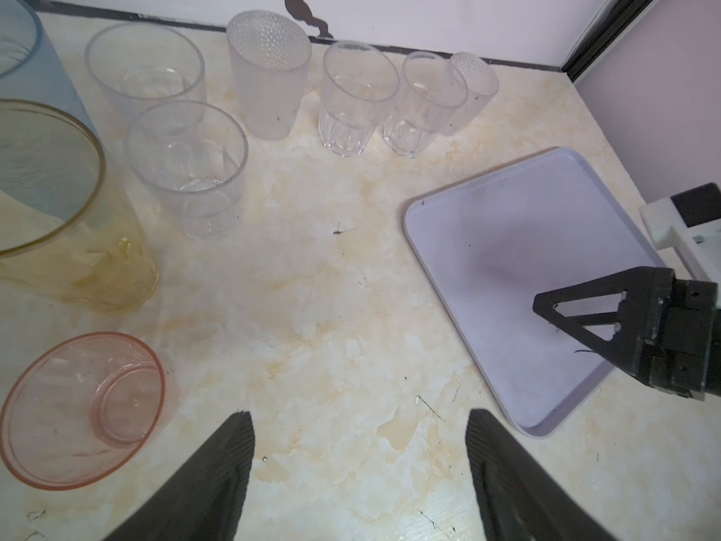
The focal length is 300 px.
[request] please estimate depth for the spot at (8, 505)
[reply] 7.9 inches.
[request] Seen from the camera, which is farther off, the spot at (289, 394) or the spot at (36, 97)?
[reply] The spot at (289, 394) is further.
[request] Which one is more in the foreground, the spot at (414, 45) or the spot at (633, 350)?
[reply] Going with the spot at (633, 350).
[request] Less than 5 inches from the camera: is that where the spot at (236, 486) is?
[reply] yes
